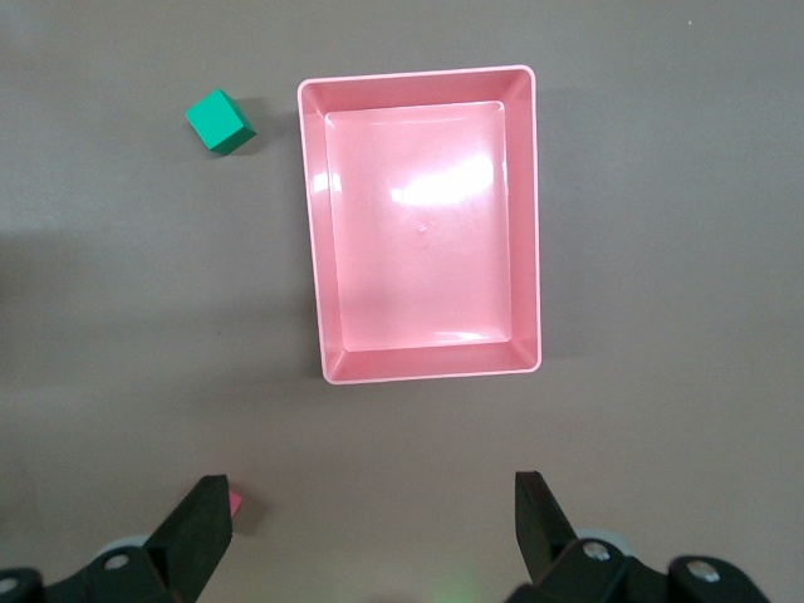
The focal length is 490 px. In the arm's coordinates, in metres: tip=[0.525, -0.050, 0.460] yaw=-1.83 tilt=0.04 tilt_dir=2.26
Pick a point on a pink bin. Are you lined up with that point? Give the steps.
Pink bin: pixel (315, 222)
Where the gripper would land: (401, 296)
Gap right in the image ≈ -0.089 m
Gap up in the image ≈ 0.092 m
Image right, in the arm's axes = (cos(yaw), sin(yaw)) = (cos(-1.83), sin(-1.83)) = (-0.256, -0.967)
Image up, in the arm's axes = (-sin(yaw), cos(yaw)) = (0.967, -0.256)
Move = gap right × image right + gap up × image up = -0.089 × (-0.256, -0.967) + 0.092 × (0.967, -0.256) = (0.112, 0.063) m
Target = tip + move = (0.525, -0.050) + (0.112, 0.063) = (0.637, 0.013) m
Length of the move = √(0.112² + 0.063²) = 0.129 m
Lined up (within 0.02 m)? 0.129 ≥ 0.02, so no
